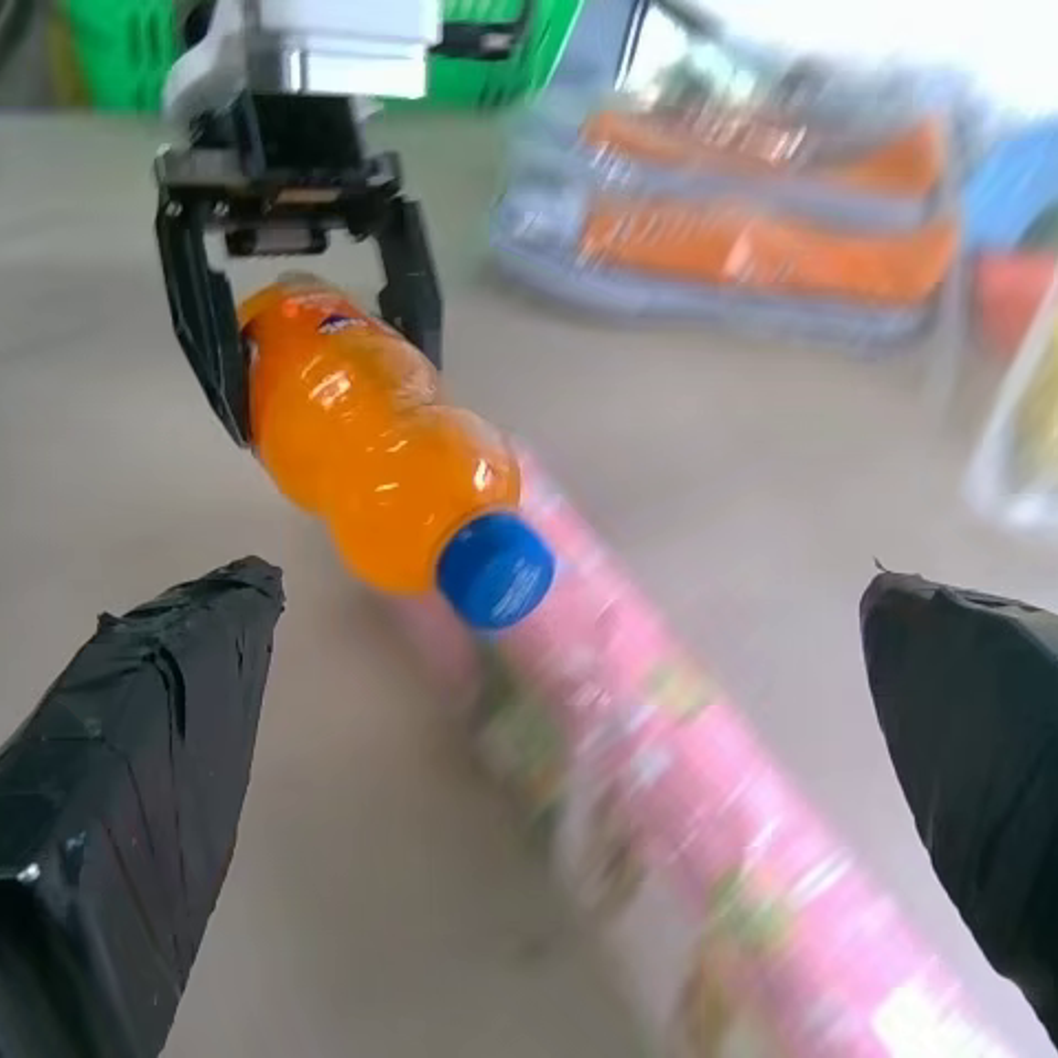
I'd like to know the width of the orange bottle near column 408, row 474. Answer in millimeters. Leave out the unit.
44

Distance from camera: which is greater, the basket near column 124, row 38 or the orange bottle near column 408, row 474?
basket

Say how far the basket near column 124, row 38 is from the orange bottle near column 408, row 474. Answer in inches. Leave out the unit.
17.8

